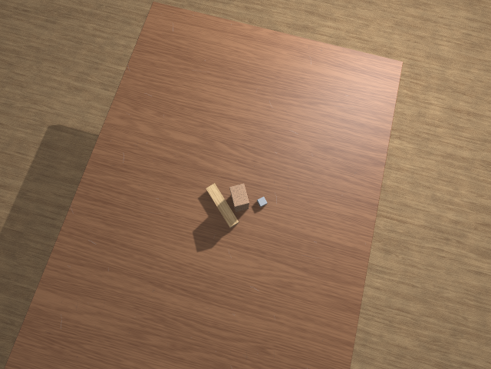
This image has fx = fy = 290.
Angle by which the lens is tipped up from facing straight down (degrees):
12 degrees
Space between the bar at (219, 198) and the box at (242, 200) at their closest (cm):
0.6 cm
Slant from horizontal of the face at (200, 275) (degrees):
0 degrees
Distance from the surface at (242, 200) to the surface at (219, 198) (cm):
8.9 cm
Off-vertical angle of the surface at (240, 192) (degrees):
90 degrees
